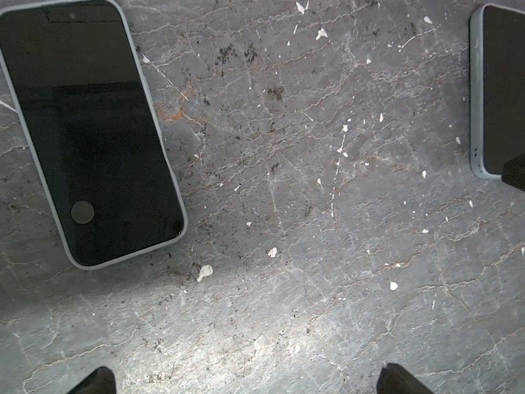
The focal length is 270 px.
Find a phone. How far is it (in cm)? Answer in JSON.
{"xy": [63, 44], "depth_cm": 16.2}
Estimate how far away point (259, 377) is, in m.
0.201
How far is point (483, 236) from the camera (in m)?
0.258
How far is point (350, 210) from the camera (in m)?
0.222
